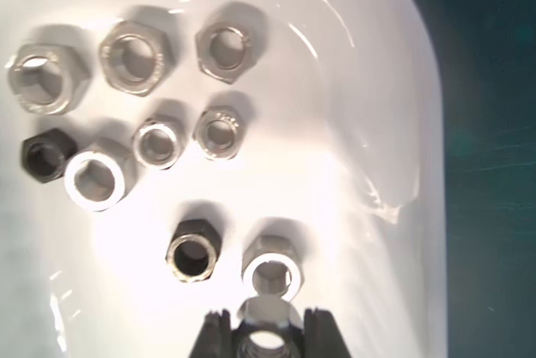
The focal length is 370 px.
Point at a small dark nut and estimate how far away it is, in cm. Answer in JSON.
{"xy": [48, 149], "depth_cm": 14.6}
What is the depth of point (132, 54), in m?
0.138
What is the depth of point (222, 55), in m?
0.141
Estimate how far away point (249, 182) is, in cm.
15.3
